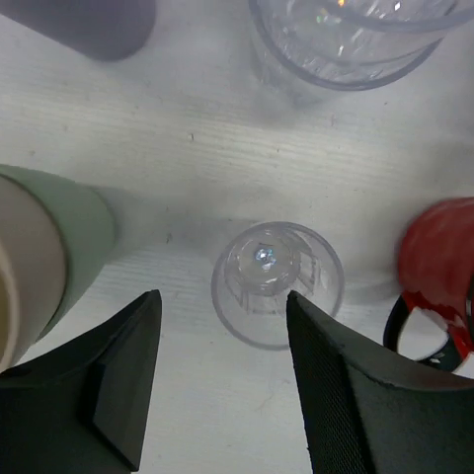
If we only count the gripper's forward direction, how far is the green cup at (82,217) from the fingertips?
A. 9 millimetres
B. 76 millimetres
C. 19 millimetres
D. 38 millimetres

D.

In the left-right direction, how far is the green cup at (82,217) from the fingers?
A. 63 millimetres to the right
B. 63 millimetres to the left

B.

